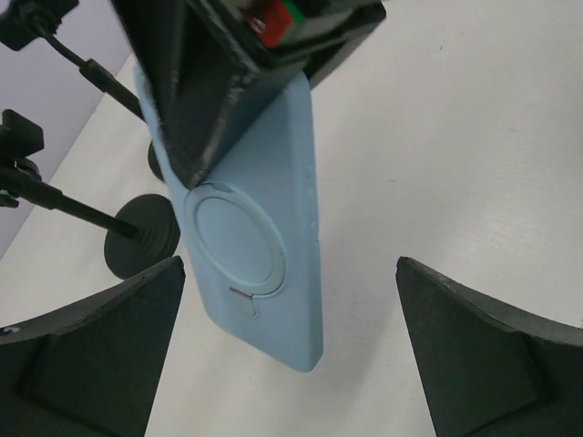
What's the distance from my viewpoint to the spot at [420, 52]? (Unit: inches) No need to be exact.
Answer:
Roughly 15 inches
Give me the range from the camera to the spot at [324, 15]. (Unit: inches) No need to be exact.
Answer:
Roughly 3 inches
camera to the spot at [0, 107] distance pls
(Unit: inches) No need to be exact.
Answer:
Roughly 20 inches
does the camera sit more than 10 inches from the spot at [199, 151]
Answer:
No
